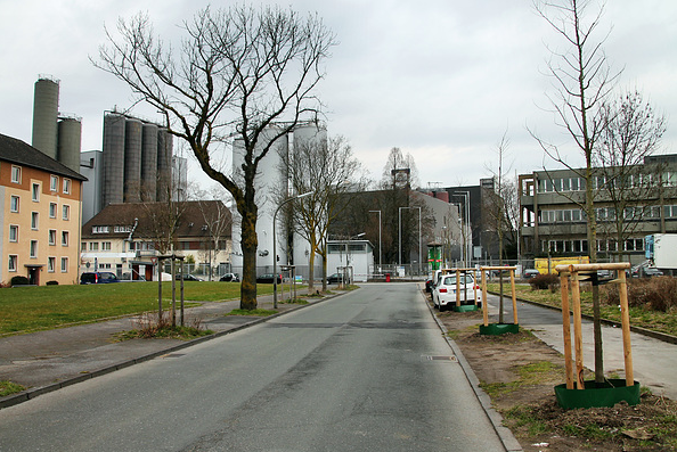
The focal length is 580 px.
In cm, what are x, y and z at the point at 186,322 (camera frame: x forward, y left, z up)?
(1759, 466, -297)

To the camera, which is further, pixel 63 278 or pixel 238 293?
pixel 63 278

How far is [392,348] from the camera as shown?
42.7ft

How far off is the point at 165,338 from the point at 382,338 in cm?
549

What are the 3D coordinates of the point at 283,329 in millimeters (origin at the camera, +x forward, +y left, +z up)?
(17993, 1730, -3246)

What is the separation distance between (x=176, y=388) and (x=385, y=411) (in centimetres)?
329

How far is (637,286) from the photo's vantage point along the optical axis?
19.6 meters

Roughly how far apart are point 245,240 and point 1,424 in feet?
54.5

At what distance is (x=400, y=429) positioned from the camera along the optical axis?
20.0 ft

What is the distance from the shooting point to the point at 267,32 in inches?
899

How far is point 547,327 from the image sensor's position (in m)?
16.0

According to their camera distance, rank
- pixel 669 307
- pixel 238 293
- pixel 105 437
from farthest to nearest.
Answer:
pixel 238 293
pixel 669 307
pixel 105 437

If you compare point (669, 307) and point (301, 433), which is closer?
point (301, 433)

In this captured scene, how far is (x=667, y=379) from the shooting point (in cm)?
808

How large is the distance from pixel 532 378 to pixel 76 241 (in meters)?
62.9

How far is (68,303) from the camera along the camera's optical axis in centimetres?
2623

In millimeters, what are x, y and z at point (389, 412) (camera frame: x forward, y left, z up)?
(6859, -605, -2229)

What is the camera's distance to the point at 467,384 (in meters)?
8.83

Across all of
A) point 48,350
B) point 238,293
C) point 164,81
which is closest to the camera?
point 48,350

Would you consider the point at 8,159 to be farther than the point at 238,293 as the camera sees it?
Yes

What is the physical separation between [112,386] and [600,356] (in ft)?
22.2

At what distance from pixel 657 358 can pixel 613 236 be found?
28.1m

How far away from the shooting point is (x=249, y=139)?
2445 centimetres
